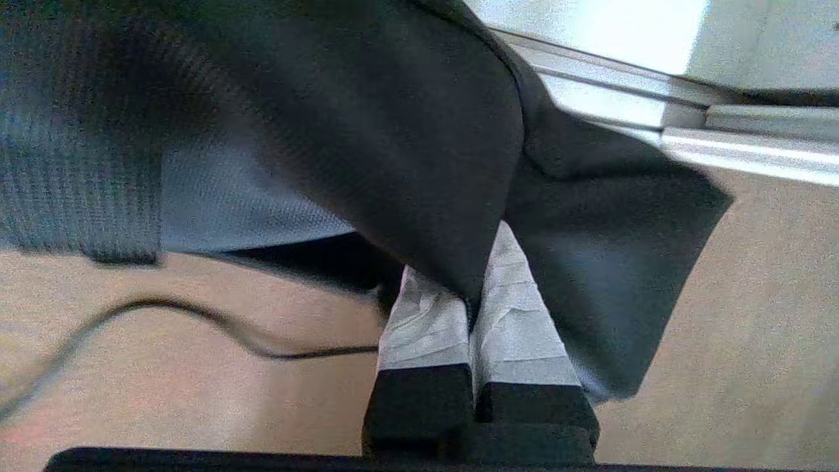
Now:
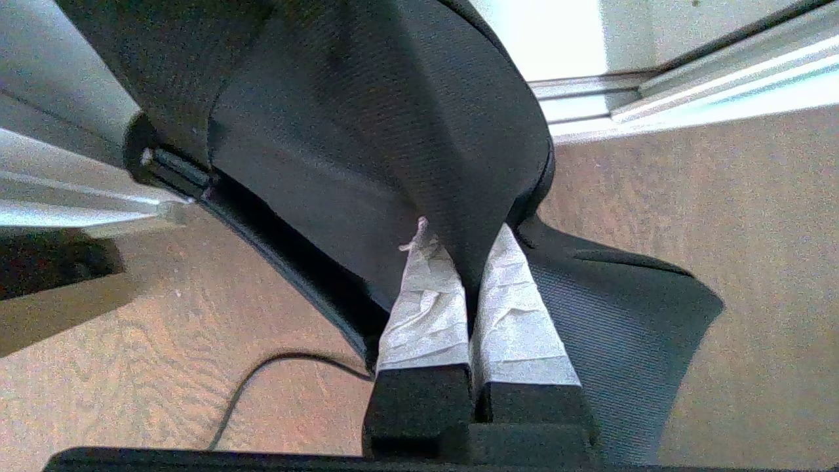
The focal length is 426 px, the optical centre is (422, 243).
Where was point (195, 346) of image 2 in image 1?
[22, 267]
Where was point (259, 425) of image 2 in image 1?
[104, 378]
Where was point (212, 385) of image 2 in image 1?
[44, 316]
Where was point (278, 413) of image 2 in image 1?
[133, 368]
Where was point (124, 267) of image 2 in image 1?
out of view
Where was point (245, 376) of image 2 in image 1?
[94, 320]
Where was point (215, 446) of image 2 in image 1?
[35, 393]
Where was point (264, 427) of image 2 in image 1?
[111, 380]
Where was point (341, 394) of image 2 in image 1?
[221, 360]
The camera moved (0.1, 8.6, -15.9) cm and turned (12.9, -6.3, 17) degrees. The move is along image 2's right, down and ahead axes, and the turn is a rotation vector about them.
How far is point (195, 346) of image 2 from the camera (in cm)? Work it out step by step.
In image 1: (22, 267)
Lens distortion: small
Without the rotation = (22, 267) rotated by (-12.9, 6.3, -17) degrees = (116, 467)
Disparity in y = 467 - 346 = 121 px
Pixels from centre = 467 - 243 = 224 px
Depth = (focal length · move down - pixels from centre · move ahead) / disparity = (426 · 8.6 - 224 · (-15.9)) / 121 = (3663.6 - (-3561.6)) / 121 = 7225.2 / 121 = 59.7 cm
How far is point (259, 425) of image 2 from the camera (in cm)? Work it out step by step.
In image 1: (104, 378)
Lens distortion: small
Without the rotation = (104, 378) rotated by (-12.9, 6.3, -17) degrees = (206, 568)
Disparity in y = 568 - 425 = 143 px
Pixels from centre = 568 - 243 = 325 px
Depth = (focal length · move down - pixels from centre · move ahead) / disparity = (426 · 8.6 - 325 · (-15.9)) / 143 = (3663.6 - (-5167.5)) / 143 = 8831.1 / 143 = 61.8 cm
